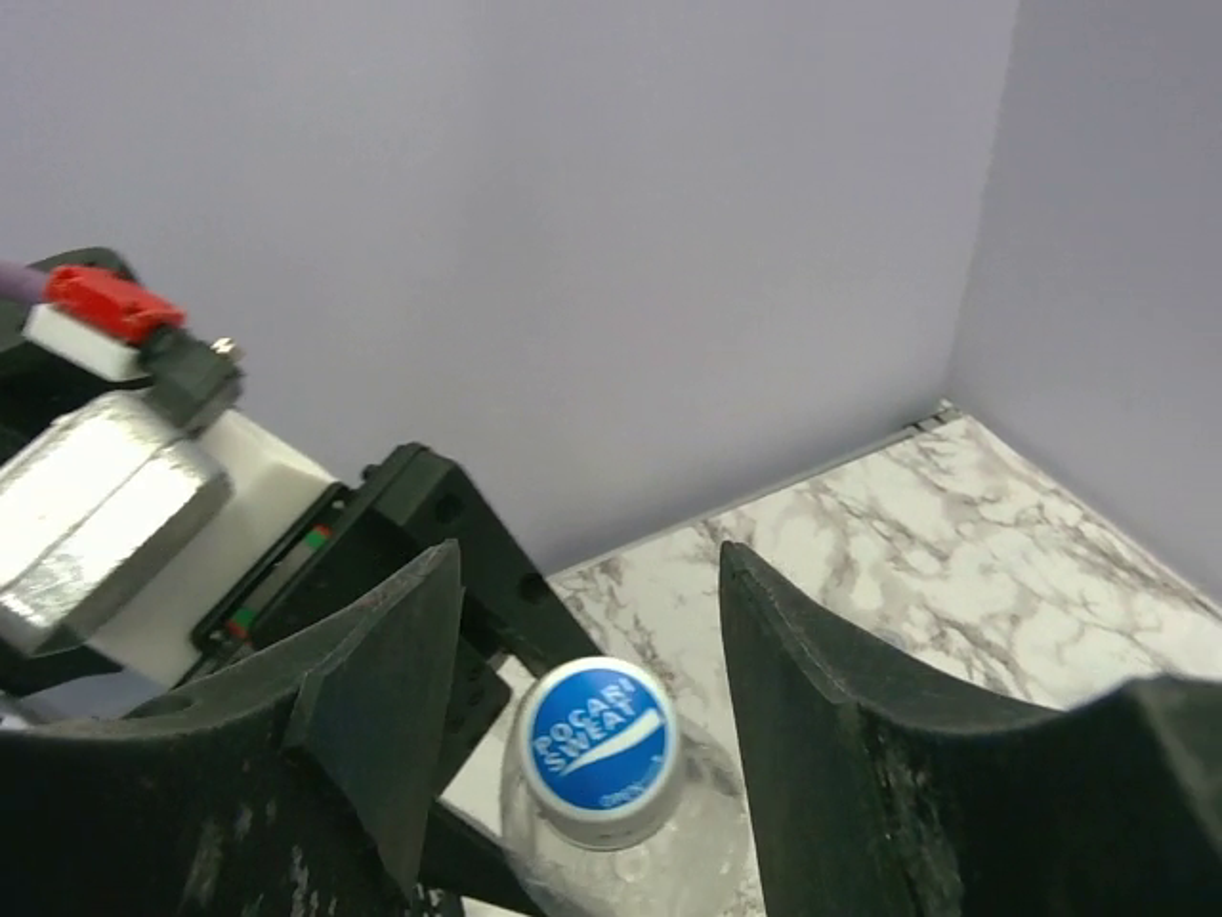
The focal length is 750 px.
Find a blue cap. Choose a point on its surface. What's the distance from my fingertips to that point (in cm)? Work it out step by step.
Where the fingertips would meet: at (587, 562), depth ≈ 14.9 cm
Blue cap: at (600, 736), depth ≈ 13.0 cm
Forward = object depth − fingertip depth = 13.0 − 14.9 = -1.9 cm
Right of the fingertips ≈ 0.3 cm
Down from the fingertips ≈ 2.8 cm
Total distance = √(forward² + right² + down²) = √((-1.9)² + 0.3² + 2.8²) = 3.4 cm
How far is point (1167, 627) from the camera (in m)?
0.675
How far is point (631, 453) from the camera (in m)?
0.790
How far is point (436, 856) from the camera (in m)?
0.173
